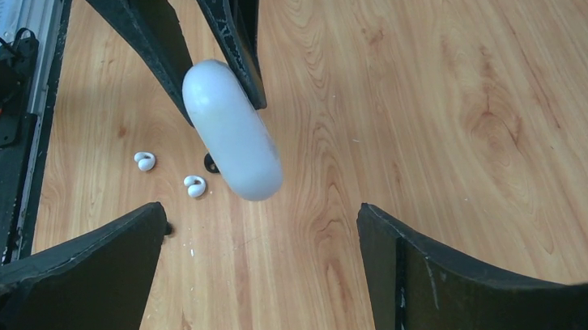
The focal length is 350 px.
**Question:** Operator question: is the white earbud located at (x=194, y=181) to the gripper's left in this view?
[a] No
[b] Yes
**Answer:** [b]

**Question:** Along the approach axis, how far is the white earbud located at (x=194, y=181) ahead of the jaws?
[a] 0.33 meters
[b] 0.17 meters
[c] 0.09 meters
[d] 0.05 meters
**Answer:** [b]

